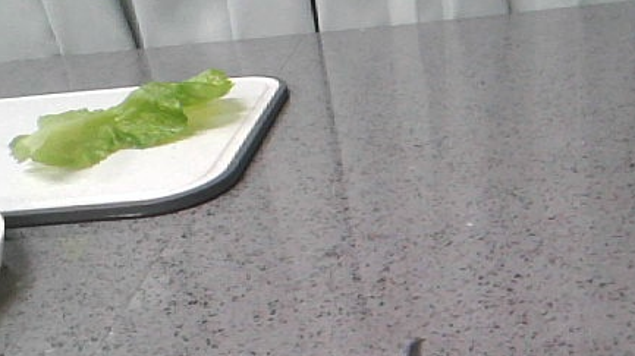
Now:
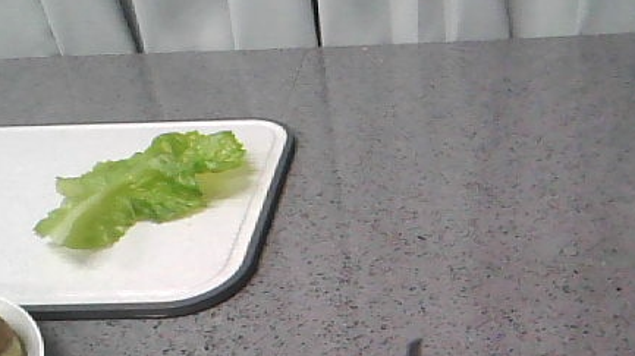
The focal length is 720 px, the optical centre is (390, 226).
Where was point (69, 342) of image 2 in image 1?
[37, 241]
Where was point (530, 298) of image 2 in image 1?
[535, 179]
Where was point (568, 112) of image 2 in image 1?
[570, 54]
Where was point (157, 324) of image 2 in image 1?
[132, 222]
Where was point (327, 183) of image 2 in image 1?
[320, 117]
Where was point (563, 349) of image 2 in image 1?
[573, 212]
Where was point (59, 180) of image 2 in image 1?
[41, 118]
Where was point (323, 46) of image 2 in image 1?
[321, 31]
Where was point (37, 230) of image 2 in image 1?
[13, 154]
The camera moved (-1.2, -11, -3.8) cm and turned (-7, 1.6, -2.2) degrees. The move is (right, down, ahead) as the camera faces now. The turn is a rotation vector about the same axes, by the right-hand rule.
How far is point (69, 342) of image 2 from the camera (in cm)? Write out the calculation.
Match in image 1: (37, 241)
Lens distortion: small
With the camera's turn undone = (37, 241) rotated by (7, -1.6, 2.2) degrees = (11, 138)
Disparity in y = 138 - 342 = -204 px
Pixels from centre = 138 - 226 = -88 px
Depth = (focal length * move down - pixels from centre * move ahead) / disparity = (720 * (-11) - (-88) * (-3.8)) / (-204) = (-7920 - 334.4) / (-204) = -8254.4 / (-204) = 40.5 cm
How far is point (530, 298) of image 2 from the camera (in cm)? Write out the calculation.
Match in image 1: (535, 179)
Lens distortion: small
With the camera's turn undone = (535, 179) rotated by (7, -1.6, 2.2) degrees = (520, 95)
Disparity in y = 95 - 298 = -203 px
Pixels from centre = 95 - 226 = -131 px
Depth = (focal length * move down - pixels from centre * move ahead) / disparity = (720 * (-11) - (-131) * (-3.8)) / (-203) = (-7920 - 497.8) / (-203) = -8417.8 / (-203) = 41.5 cm
